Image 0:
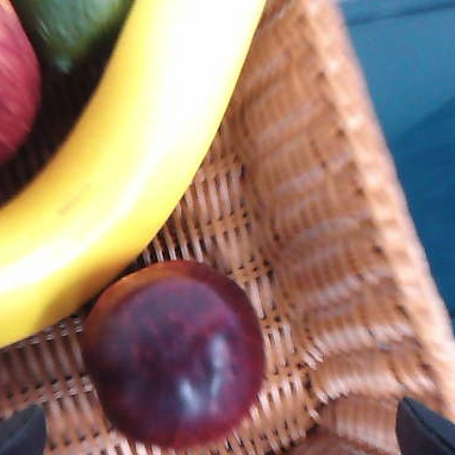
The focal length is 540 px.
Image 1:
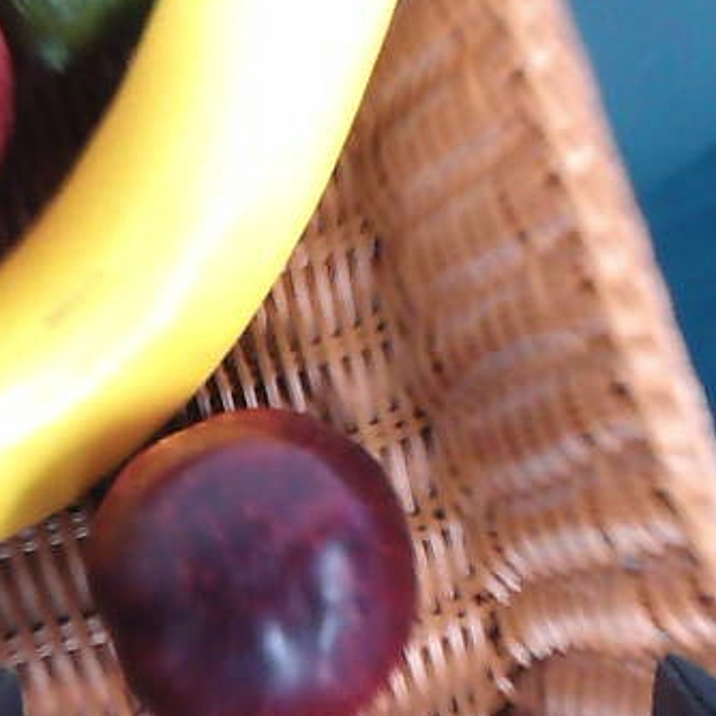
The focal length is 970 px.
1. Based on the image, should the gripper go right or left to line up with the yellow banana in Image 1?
left
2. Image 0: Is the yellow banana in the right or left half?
left
